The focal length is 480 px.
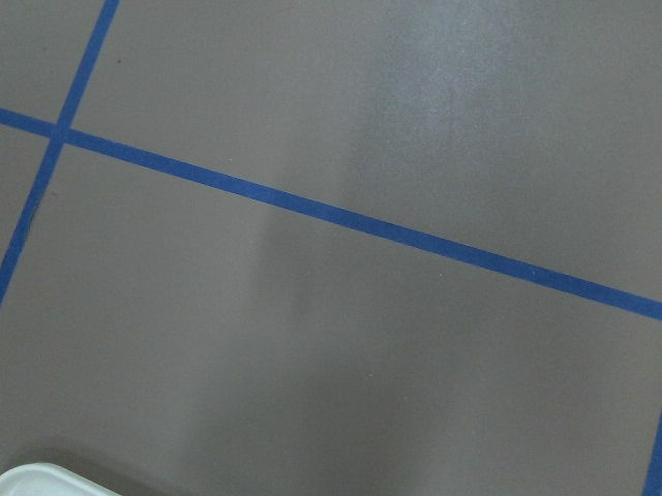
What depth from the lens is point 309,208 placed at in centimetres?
29.4

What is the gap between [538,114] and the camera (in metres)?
0.291

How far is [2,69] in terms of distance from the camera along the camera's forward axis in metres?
0.319

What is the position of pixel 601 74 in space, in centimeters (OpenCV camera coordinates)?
(16.6, -10.5, 29.1)

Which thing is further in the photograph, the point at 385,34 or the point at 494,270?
the point at 385,34

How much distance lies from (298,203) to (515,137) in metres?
0.138

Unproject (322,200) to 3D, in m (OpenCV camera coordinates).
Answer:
(-0.006, -0.028, 0.294)

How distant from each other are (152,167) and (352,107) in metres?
0.132

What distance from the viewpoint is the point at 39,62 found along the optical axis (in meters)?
0.318

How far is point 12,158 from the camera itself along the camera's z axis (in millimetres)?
312

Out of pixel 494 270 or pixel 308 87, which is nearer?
pixel 494 270

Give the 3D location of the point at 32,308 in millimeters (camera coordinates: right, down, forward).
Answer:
(-188, 39, 299)

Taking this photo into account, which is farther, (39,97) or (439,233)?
(39,97)

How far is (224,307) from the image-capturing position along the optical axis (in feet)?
0.956

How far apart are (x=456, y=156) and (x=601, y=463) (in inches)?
7.63

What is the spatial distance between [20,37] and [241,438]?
303 mm

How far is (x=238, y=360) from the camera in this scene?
28.7cm

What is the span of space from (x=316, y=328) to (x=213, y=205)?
0.327 ft

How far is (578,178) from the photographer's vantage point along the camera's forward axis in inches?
11.23

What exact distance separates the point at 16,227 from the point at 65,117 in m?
0.079

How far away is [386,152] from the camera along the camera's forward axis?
0.295 m
